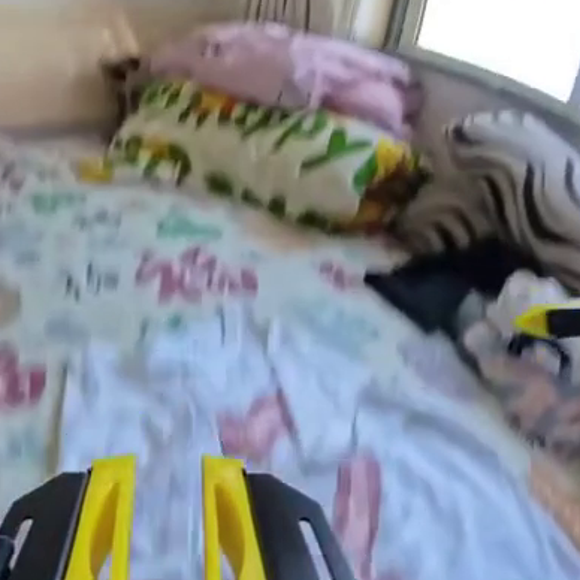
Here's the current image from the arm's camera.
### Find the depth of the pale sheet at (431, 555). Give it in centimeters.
44.4

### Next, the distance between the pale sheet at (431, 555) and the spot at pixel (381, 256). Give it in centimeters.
92.5

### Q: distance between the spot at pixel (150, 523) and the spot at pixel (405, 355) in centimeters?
59.3

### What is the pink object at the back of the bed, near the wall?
It is a pink pillow.

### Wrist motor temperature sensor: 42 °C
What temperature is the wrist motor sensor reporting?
42 °C

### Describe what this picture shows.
A gripper with yellow and black fingers is held over a bed with a patterned sheet, a crumpled white cloth, several pillows and some other fabric items, with a bright window at the upper right.

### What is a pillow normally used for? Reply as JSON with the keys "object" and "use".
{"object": "pillow", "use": "supporting the head while resting or sleeping"}

